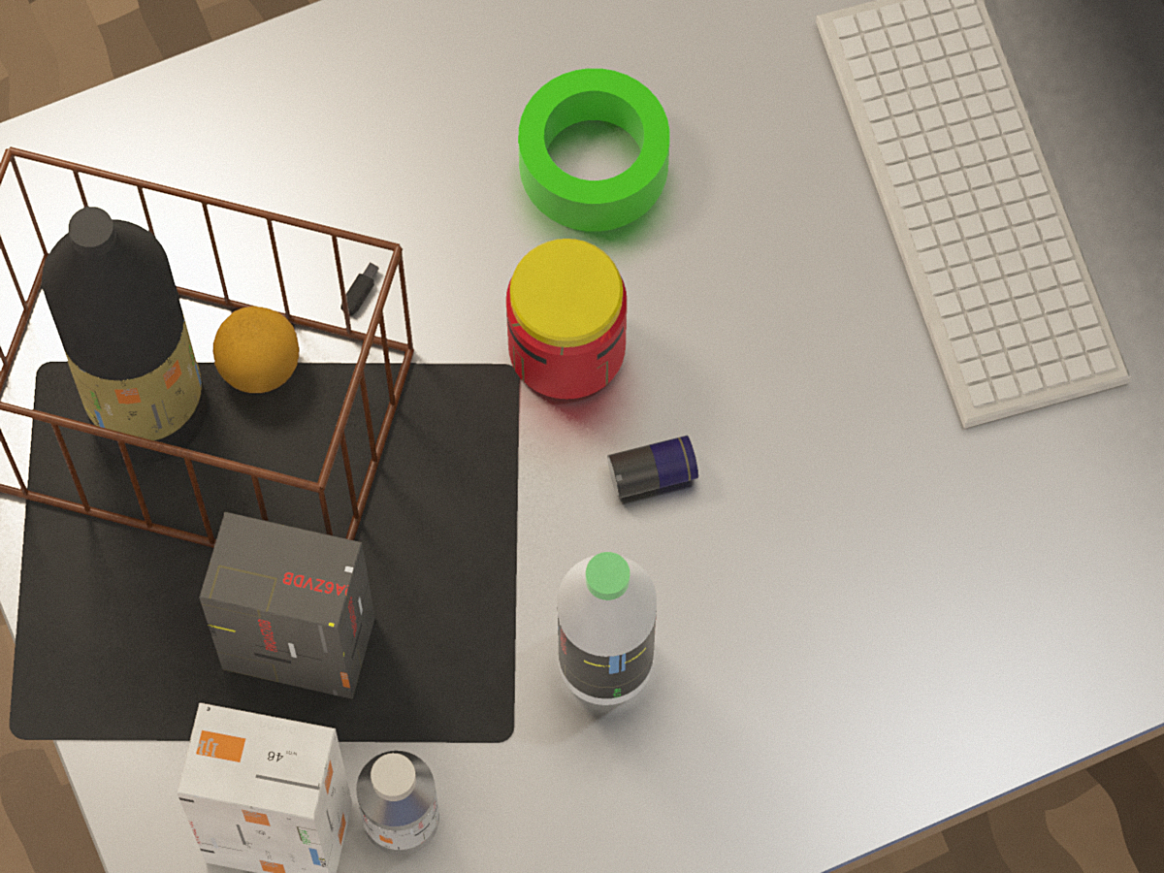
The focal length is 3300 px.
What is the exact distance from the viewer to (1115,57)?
8.431ft

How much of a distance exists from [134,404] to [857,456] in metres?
0.534

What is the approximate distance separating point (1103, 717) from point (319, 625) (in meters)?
0.574

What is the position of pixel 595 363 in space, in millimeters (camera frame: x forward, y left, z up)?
(2404, -10, 53)

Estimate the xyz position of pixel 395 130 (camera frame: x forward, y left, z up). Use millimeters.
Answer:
(2546, 144, 236)

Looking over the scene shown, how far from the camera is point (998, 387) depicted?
2.446m

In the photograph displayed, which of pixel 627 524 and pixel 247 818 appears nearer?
pixel 247 818

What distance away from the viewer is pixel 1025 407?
2448 millimetres

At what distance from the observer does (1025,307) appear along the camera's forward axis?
247.1 cm

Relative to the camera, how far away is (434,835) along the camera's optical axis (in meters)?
2.334

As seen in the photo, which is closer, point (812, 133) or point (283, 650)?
point (283, 650)

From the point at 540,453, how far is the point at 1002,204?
1.322ft

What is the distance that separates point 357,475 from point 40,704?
28.5 cm

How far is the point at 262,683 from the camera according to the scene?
93.55 inches

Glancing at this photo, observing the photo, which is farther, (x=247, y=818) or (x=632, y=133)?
(x=632, y=133)

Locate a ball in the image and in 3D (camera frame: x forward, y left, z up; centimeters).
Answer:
(255, 349), at (240.8, 23.8, 6.3)

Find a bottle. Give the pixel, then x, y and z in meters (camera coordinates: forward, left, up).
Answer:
(606,629), at (2.240, -0.017, -0.131)

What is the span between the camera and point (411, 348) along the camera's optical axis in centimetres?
246.6

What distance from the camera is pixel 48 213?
2519mm
